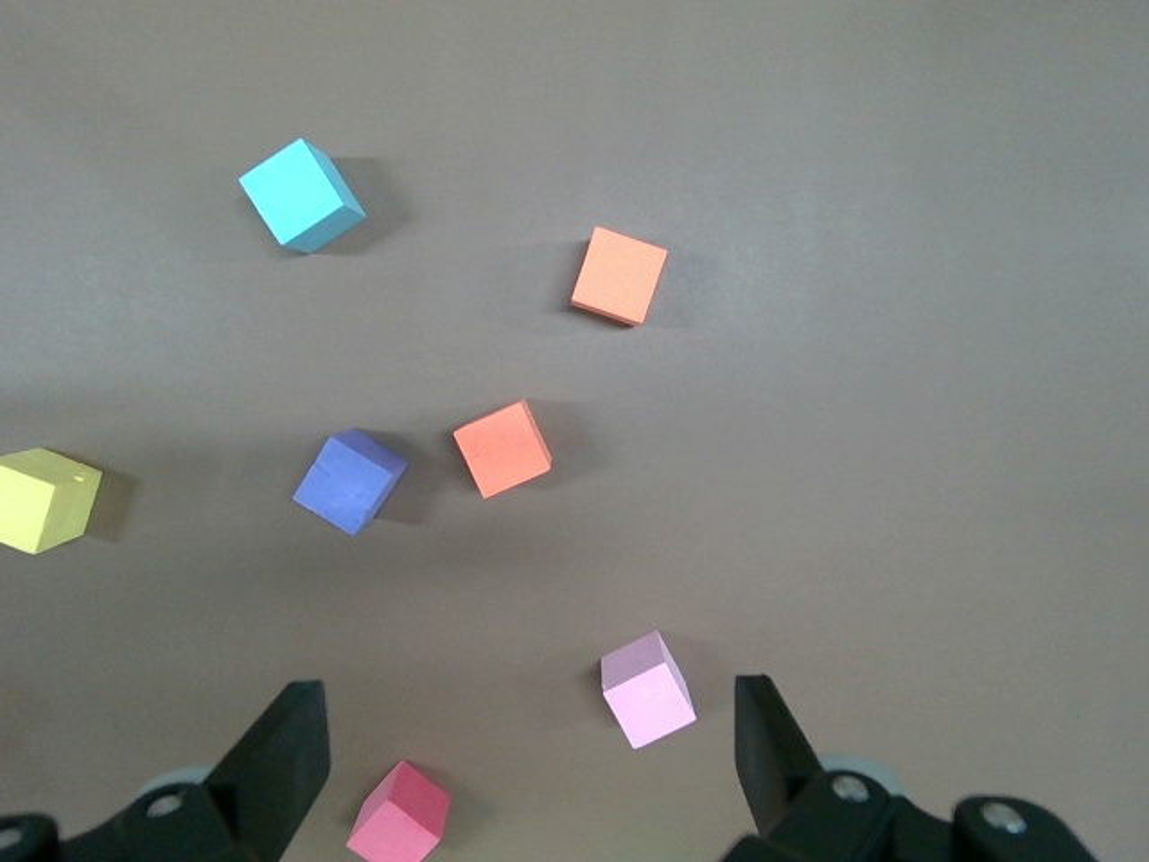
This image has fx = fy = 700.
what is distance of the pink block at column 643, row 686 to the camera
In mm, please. 579 mm
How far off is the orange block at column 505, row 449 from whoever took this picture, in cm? 55.4 cm
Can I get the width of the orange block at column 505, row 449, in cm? 6.2 cm
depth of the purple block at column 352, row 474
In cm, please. 55.8 cm
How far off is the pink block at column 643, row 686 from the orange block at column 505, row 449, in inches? 9.0 in
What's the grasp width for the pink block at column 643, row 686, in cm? 6.5 cm
